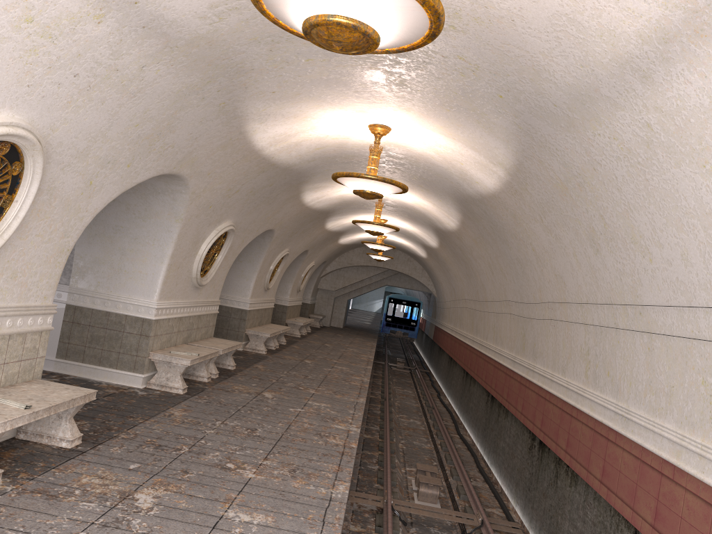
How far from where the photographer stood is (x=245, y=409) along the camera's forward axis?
27.7 feet

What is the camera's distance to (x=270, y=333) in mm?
14795

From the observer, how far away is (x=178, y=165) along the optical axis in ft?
23.1

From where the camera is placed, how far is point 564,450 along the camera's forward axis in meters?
7.39

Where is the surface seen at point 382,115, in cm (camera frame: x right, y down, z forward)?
(32, -183, 745)

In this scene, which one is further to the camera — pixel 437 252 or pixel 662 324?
pixel 437 252

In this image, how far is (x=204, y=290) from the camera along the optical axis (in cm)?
1087

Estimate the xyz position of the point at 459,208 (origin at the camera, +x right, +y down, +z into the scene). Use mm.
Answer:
(1847, -1039, 11032)

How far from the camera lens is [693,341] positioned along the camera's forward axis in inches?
181

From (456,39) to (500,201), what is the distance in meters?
3.95

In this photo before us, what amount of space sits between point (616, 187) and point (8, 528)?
5.05 meters

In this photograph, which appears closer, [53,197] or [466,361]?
[53,197]

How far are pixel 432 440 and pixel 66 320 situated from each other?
8.45 meters

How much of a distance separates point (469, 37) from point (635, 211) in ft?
6.28

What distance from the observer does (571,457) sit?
709 cm

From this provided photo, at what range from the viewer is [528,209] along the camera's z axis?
25.1 ft

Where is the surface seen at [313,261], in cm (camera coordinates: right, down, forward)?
(-152, -21, 2226)

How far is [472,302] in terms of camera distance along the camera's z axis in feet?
53.0

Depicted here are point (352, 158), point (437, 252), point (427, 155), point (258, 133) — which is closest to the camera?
point (258, 133)

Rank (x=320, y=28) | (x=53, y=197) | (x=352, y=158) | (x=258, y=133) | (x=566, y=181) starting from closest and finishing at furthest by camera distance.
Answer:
1. (x=320, y=28)
2. (x=53, y=197)
3. (x=566, y=181)
4. (x=258, y=133)
5. (x=352, y=158)

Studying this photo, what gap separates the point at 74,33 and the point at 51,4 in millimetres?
353

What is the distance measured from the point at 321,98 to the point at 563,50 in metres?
3.30

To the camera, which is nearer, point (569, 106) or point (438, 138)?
point (569, 106)
